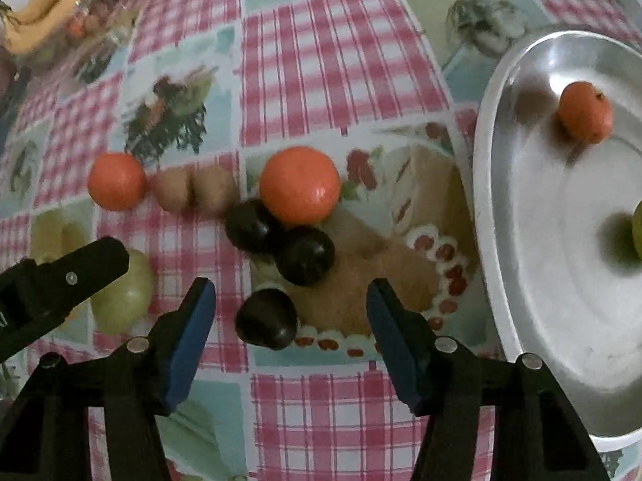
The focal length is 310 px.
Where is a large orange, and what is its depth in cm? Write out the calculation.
Location: (299, 186)
Edges: (259, 189), (340, 182)
Span in the image = √((340 - 259)² + (189 - 182)²) = 81 px
Actual span ≈ 3.5 cm
Depth = focal length · actual span / span in the image = 310 · 3.5 / 81 = 13.4 cm
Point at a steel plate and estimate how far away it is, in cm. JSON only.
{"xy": [551, 218], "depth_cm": 11.5}
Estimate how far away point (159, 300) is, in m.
0.168
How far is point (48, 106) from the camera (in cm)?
28.9
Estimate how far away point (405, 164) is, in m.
0.148
